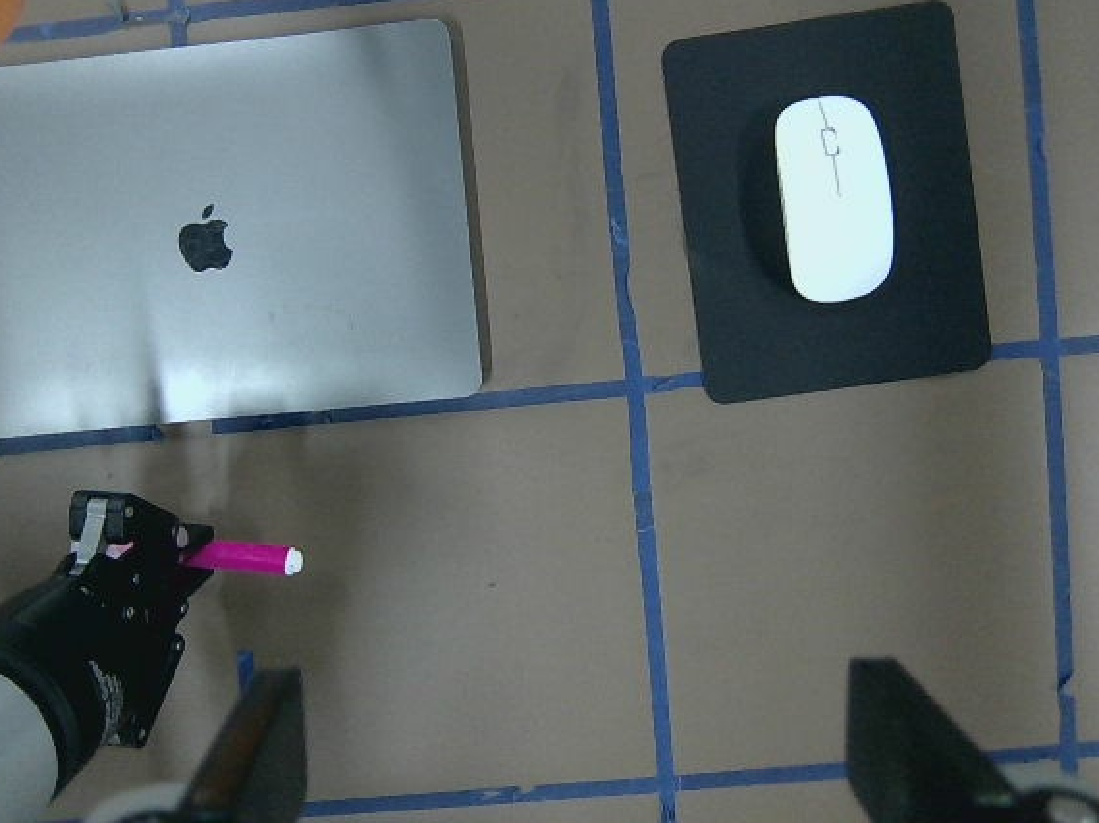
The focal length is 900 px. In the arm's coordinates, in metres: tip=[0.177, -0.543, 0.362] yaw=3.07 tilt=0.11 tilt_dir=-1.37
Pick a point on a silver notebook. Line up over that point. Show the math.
Silver notebook: pixel (193, 234)
Going straight down, the gripper lands at: (548, 463)
Error right in the image ≈ -0.198 m
Error up in the image ≈ 0.135 m
Image right, in the arm's axes = (cos(yaw), sin(yaw)) = (cos(3.07), sin(3.07)) = (-0.997, 0.072)
Image up, in the arm's axes = (-sin(yaw), cos(yaw)) = (-0.072, -0.997)
Move = error right × image right + error up × image up = -0.198 × (-0.997, 0.072) + 0.135 × (-0.072, -0.997) = (0.188, -0.149) m
Target = tip + move = (0.177, -0.543) + (0.188, -0.149) = (0.365, -0.692) m
Distance to move = √(0.188² + (-0.149)²) = 0.240 m
Lined up before the move (within 0.02 m)? 0.240 ≥ 0.02, so no
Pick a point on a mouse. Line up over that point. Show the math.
Mouse: pixel (835, 195)
Going straight down, the gripper lands at: (548, 463)
Error right in the image ≈ 0.157 m
Error up in the image ≈ 0.145 m
Image right, in the arm's axes = (cos(yaw), sin(yaw)) = (cos(3.07), sin(3.07)) = (-0.997, 0.072)
Image up, in the arm's axes = (-sin(yaw), cos(yaw)) = (-0.072, -0.997)
Move = error right × image right + error up × image up = 0.157 × (-0.997, 0.072) + 0.145 × (-0.072, -0.997) = (-0.167, -0.133) m
Target = tip + move = (0.177, -0.543) + (-0.167, -0.133) = (0.010, -0.676) m
Distance to move = √((-0.167)² + (-0.133)²) = 0.213 m
Lined up before the move (within 0.02 m)? 0.213 ≥ 0.02, so no
